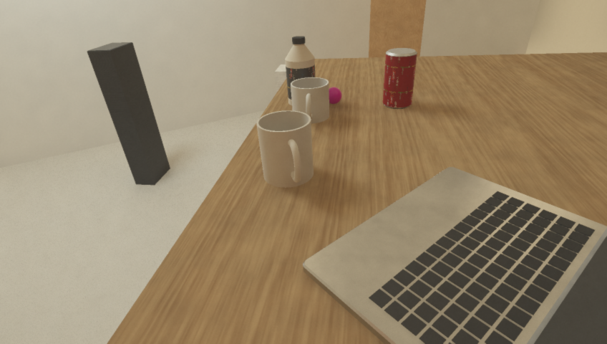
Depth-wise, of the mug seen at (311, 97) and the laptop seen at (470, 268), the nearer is the laptop.
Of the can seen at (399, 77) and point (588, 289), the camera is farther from the can seen at (399, 77).
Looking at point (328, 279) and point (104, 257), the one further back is point (104, 257).
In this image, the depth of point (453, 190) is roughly 48.1 centimetres.
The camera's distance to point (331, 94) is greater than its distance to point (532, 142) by 20.0 centimetres.
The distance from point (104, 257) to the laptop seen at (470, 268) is 190.3 centimetres.
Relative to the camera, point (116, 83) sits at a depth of 200.9 centimetres.
